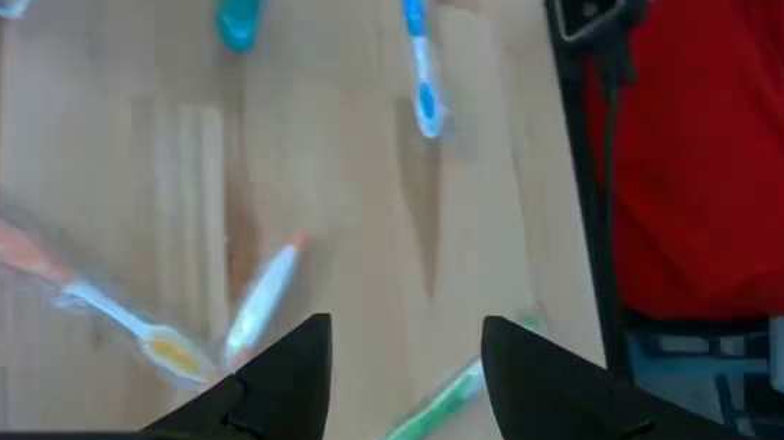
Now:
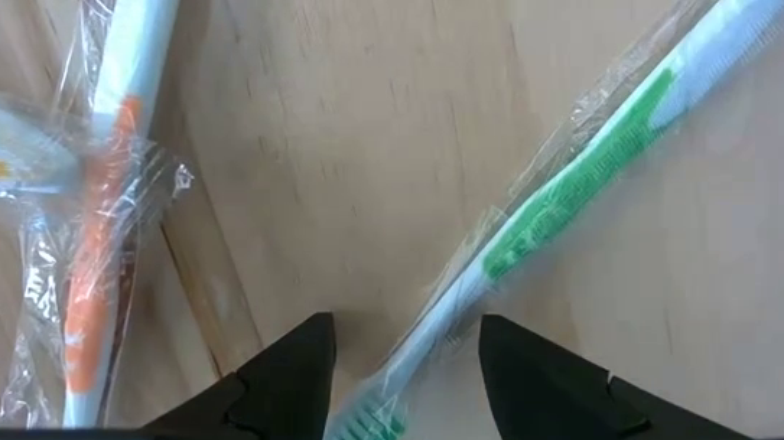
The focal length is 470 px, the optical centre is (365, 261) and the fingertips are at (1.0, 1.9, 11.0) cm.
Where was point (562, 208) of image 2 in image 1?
[420, 431]
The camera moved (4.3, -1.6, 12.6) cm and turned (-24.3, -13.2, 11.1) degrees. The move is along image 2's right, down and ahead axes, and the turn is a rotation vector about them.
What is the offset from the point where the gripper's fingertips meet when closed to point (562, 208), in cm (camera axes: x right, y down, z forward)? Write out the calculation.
In image 1: (420, 431)
Lens distortion: small, but there's too little parallax to triangulate reliably
Depth by eye ≈ 10.6 cm
Right of the camera = (x - centre x) · depth / focal length = (562 - 365) · 10.6 / 470 = 4.4 cm
Down from the camera = (y - centre y) · depth / focal length = (208 - 261) · 10.6 / 470 = -1.2 cm
Offset = (right, down, depth) - fingertips = (4.4, -1.2, 10.6) - (1.0, 1.9, 11.0) = (3.4, -3.1, -0.4) cm
Between the fingers? no
